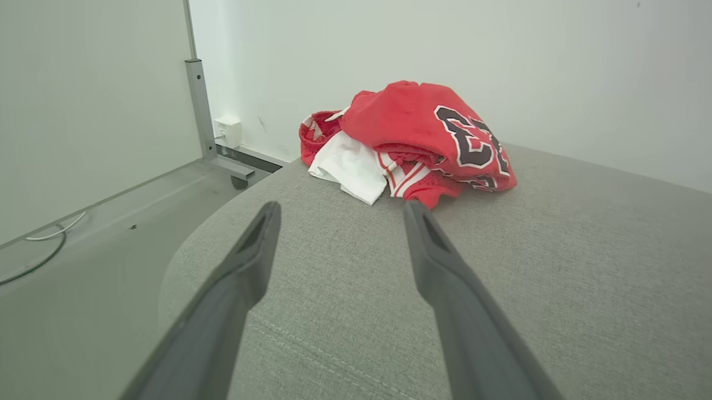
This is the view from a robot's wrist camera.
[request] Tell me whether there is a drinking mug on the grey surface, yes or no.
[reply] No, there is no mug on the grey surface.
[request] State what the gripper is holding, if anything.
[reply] Nothing; it's empty
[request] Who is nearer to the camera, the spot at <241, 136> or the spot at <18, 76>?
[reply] Of the spot at <241, 136> and the spot at <18, 76>, the one in front from the camera's view is the spot at <18, 76>.
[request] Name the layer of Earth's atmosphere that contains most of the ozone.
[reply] The stratosphere
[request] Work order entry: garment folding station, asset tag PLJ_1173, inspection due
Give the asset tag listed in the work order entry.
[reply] PLJ_1173
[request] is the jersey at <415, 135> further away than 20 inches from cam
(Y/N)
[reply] N.
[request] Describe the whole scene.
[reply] A crumpled pile of red and white fabric with dark lettering lies on a grey surface with a rounded edge, next to a pale wall. Two grey gripper fingers reach in from the bottom of the view. On the left are a pale panel with a metal post and some cable near the floor.
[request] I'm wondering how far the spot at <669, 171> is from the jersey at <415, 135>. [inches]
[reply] Measured in 3D, the distance from the jersey at <415, 135> to the spot at <669, 171> is 24.9 inches.
